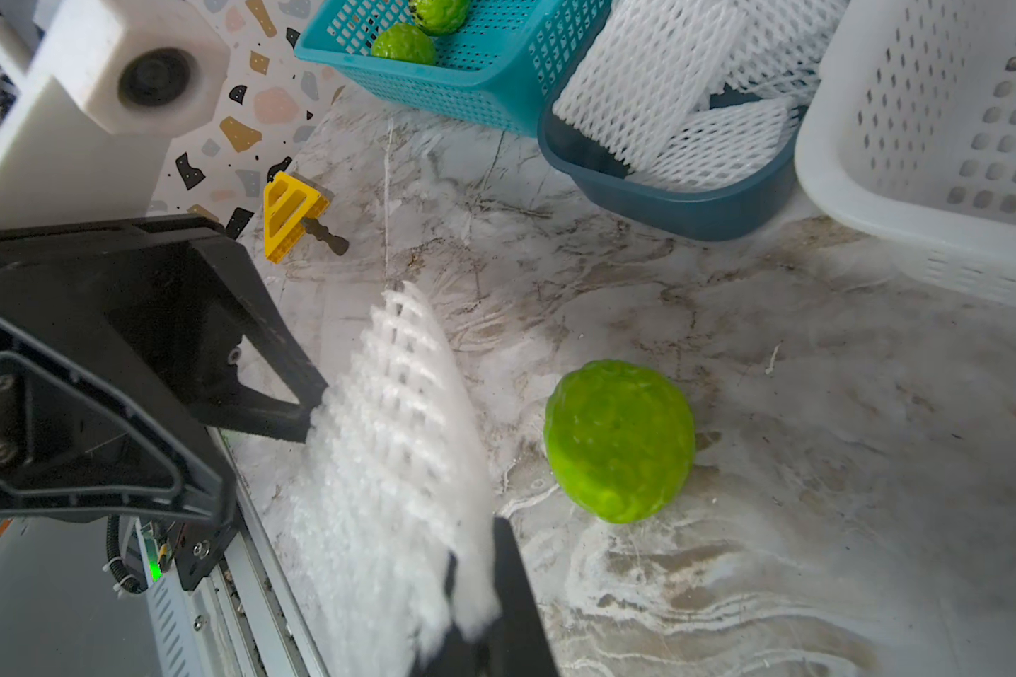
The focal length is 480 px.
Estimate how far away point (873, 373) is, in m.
0.230
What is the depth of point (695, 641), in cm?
22.3
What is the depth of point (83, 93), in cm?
12.0
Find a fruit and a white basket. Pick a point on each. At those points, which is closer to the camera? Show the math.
Fruit: at (617, 413), depth ≈ 22.0 cm
White basket: at (985, 136), depth ≈ 24.3 cm
Comparison: 22.0 < 24.3
Closer: fruit
